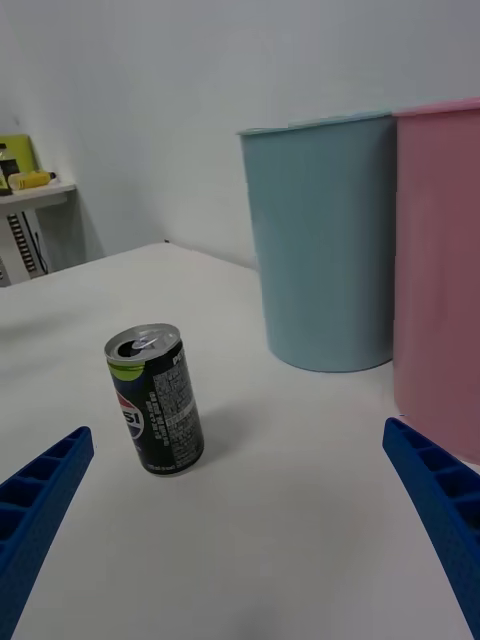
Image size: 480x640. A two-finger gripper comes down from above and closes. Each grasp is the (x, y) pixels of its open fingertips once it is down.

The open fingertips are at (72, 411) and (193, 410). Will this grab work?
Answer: No

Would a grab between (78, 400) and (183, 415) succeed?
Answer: No

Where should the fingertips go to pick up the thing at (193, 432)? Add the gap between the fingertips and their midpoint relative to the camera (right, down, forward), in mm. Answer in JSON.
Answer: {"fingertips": [[100, 392], [201, 363]], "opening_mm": 74, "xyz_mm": [-60, 39, 282]}

